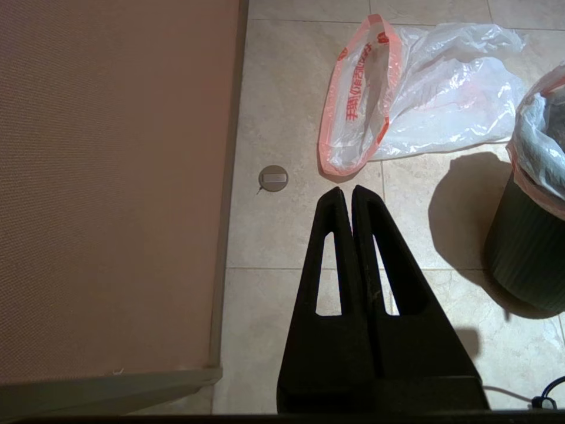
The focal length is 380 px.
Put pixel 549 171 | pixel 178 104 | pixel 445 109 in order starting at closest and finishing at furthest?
pixel 549 171 < pixel 178 104 < pixel 445 109

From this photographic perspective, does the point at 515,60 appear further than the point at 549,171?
Yes

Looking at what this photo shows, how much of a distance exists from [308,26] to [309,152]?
366mm

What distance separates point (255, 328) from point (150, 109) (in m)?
0.40

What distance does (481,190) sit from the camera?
2.498 feet

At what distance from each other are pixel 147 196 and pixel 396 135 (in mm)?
560

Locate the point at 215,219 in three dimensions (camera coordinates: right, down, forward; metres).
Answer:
(-0.109, 0.013, 0.646)

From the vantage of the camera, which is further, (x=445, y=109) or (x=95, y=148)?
(x=445, y=109)

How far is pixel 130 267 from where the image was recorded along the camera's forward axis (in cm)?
37.7

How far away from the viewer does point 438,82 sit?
81.6cm

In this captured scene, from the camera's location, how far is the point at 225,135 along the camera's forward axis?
2.373 feet

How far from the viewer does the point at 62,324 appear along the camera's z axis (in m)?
0.29

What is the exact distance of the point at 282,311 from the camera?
2.191ft

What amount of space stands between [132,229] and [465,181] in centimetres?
66.1

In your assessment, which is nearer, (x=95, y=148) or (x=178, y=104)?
(x=95, y=148)

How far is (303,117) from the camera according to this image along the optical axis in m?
0.84

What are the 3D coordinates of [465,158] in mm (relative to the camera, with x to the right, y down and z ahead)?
(394, -115, 791)

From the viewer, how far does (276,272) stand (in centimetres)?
69.8

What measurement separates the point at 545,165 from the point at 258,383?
0.53 m

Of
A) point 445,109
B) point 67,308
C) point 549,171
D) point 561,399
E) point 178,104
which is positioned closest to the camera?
point 67,308

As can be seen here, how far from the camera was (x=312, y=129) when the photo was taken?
82.9cm

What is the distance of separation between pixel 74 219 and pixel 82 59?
124 millimetres

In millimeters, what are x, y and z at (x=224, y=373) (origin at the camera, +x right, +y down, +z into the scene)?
(-95, 267, 636)
